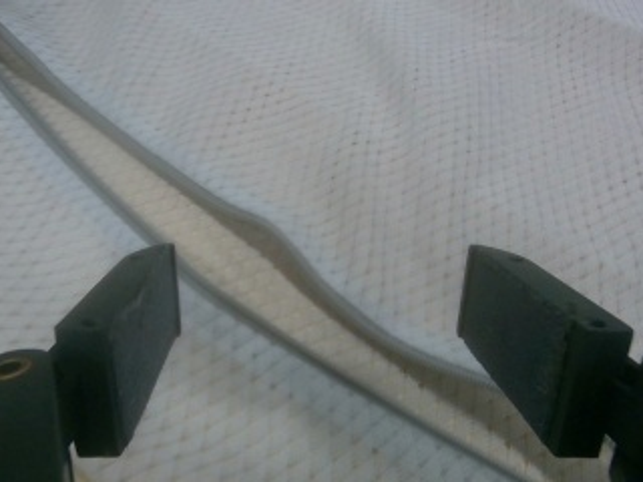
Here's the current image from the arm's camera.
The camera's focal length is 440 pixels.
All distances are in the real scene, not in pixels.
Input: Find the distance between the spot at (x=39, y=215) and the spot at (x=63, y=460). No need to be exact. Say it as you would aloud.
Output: one hundred forty millimetres
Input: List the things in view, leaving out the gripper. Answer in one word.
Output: Fabric
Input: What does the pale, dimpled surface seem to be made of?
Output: Textured fabric
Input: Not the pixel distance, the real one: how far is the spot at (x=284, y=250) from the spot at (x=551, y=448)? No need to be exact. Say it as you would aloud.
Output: one hundred two millimetres
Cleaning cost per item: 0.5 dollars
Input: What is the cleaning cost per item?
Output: 0.5 dollars
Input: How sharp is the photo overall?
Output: Somewhat soft and grainy
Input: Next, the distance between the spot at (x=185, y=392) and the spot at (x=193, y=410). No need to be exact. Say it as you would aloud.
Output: six millimetres
